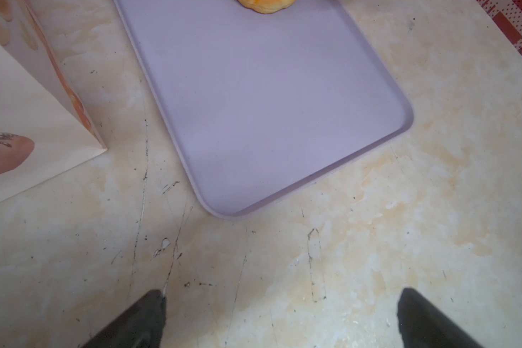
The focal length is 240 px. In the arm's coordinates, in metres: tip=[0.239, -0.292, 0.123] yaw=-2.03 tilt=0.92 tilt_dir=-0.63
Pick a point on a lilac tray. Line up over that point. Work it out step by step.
Lilac tray: at (279, 95)
Spot straight below the gripper: (249, 296)
Offset right in the picture ≈ 0.024 m
Offset up in the picture ≈ 0.186 m
Picture right, in the arm's axes = (cos(yaw), sin(yaw)) = (cos(-2.03), sin(-2.03)) = (-0.443, -0.896)
Picture up, in the arm's axes = (-sin(yaw), cos(yaw)) = (0.896, -0.443)
Move = offset right · picture right + offset up · picture up = 0.024 · (-0.443, -0.896) + 0.186 · (0.896, -0.443) = (0.156, -0.104) m
Goal = tip + move = (0.239, -0.292) + (0.156, -0.104) = (0.395, -0.396) m
Distance to move = √(0.156² + (-0.104)²) = 0.187 m
Lined up already (within 0.02 m)? 0.187 ≥ 0.02, so no
